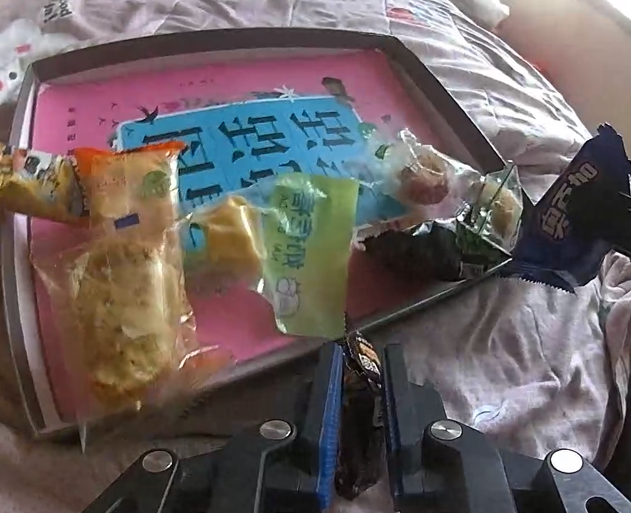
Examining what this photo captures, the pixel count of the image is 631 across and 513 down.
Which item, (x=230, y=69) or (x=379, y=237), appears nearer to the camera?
(x=379, y=237)

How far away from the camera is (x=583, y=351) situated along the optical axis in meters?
0.22

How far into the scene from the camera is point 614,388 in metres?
0.22

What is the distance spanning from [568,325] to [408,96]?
0.22m

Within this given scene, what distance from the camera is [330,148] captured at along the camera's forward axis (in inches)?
9.71

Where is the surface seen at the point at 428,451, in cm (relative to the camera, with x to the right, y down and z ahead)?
(2.4, 4.3, 7.5)

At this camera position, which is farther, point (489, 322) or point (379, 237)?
point (489, 322)

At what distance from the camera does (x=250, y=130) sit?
235 millimetres

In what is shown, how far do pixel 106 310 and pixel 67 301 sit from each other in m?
0.01

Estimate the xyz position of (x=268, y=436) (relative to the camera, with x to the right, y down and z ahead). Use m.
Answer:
(-0.011, 0.040, 0.080)

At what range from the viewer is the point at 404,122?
0.28 m

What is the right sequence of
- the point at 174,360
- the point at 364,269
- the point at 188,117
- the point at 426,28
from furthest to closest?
1. the point at 426,28
2. the point at 188,117
3. the point at 364,269
4. the point at 174,360

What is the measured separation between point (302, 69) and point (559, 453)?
0.30m

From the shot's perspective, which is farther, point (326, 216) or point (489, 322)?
point (489, 322)

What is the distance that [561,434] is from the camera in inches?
7.43

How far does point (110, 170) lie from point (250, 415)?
0.12m

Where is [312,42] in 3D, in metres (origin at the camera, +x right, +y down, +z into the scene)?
(-0.007, -0.174, 0.283)

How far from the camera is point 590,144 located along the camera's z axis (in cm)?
11.3

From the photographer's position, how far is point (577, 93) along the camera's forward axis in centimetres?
128.3

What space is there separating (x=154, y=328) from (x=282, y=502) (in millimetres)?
69

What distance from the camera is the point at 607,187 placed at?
10.8 centimetres

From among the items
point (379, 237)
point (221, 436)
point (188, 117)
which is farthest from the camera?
point (188, 117)

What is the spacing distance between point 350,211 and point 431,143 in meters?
0.13
